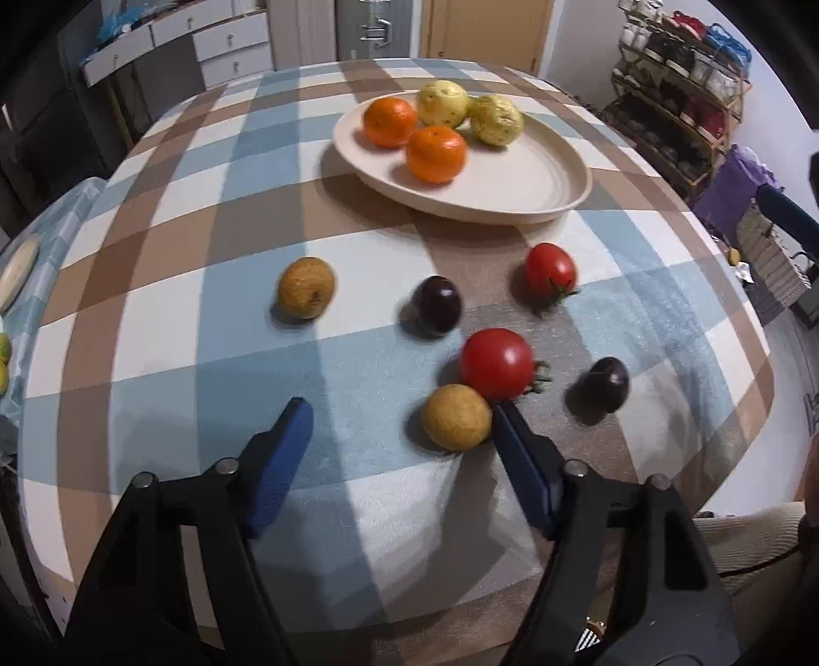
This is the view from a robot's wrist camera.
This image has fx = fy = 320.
Input: If someone at the camera is told to take the leftmost of the two, which do they pick, the smaller tomato at column 551, row 269 or the brown-yellow round fruit at column 306, row 294?
Output: the brown-yellow round fruit
Input: Which side of the dark plum, left or right, should a spoon go if it must sit between the dark plum and the brown-yellow round fruit at column 306, row 294 in the picture?
Output: left
Input: If paint floods the photo upward from the bottom, does the dark plum stay clear of it longer than the yellow round fruit at column 456, row 416?
Output: yes
Input: If the photo is trimmed a little at a time from the top, which of the yellow round fruit at column 456, row 416 or the brown-yellow round fruit at column 306, row 294 gets cut off first?
Output: the brown-yellow round fruit
